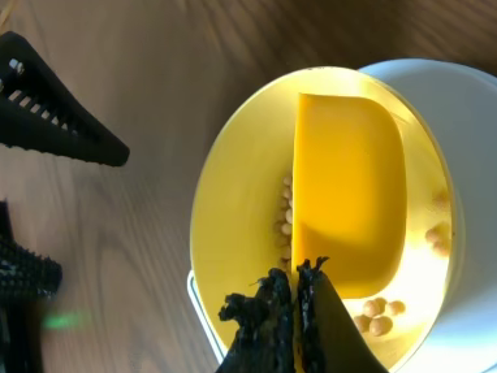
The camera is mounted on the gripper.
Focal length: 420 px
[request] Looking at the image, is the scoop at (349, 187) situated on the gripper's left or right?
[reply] right
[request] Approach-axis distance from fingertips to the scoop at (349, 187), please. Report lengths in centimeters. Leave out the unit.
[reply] 3.0
